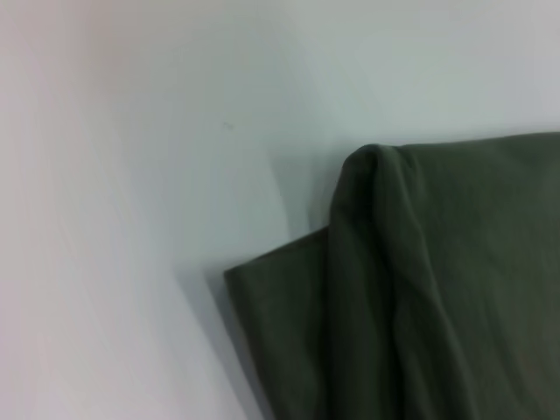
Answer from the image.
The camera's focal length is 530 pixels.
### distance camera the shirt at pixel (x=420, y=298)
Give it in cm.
Approx. 22.9 centimetres

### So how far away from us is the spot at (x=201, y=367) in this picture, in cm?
Approx. 18.9 centimetres

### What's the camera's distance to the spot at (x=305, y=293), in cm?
Approx. 21.5 centimetres

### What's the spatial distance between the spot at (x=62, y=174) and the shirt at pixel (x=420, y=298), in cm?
Approx. 15.2 centimetres

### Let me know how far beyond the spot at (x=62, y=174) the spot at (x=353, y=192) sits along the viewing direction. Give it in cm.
Approx. 4.7 centimetres

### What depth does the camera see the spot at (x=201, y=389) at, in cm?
Approx. 18.7 centimetres

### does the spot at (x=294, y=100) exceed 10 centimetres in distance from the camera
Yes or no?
Yes

